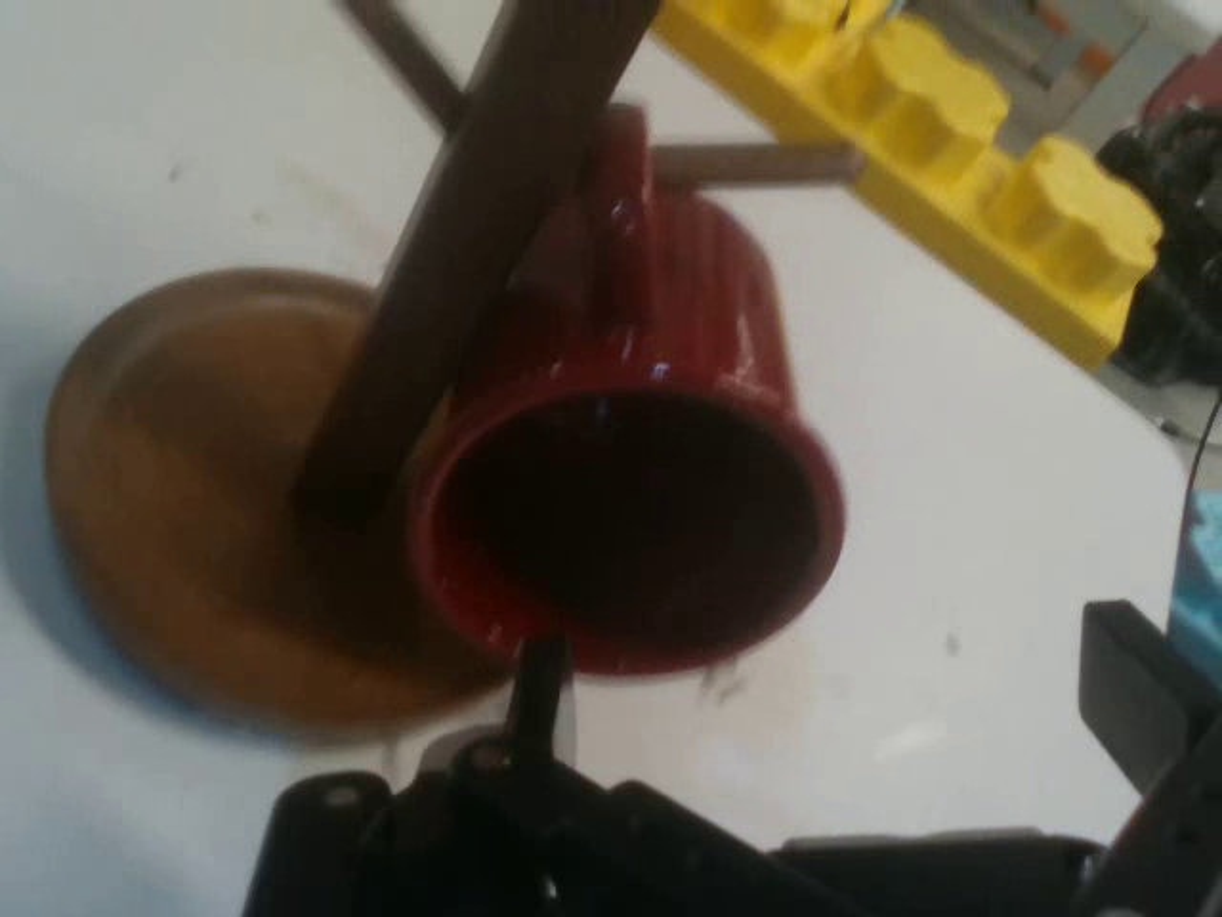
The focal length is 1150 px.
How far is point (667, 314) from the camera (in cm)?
24.4
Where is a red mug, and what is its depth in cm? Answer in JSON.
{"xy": [625, 491], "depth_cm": 32.5}
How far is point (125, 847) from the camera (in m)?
0.254
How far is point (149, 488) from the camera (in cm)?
29.2
